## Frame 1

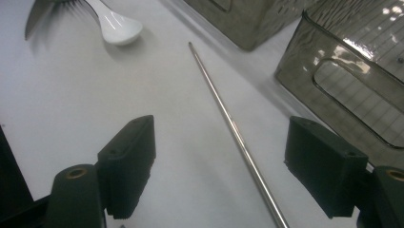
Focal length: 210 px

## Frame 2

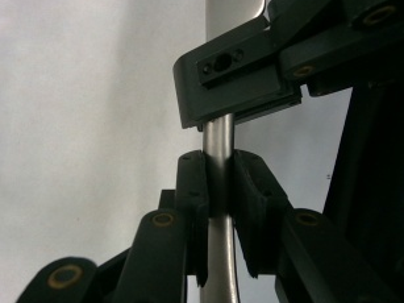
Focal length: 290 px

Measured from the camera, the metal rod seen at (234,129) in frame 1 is 193 mm away.
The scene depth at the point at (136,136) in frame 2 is 159 mm.
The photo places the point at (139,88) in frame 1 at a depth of 210 mm.
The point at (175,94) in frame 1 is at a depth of 207 mm.
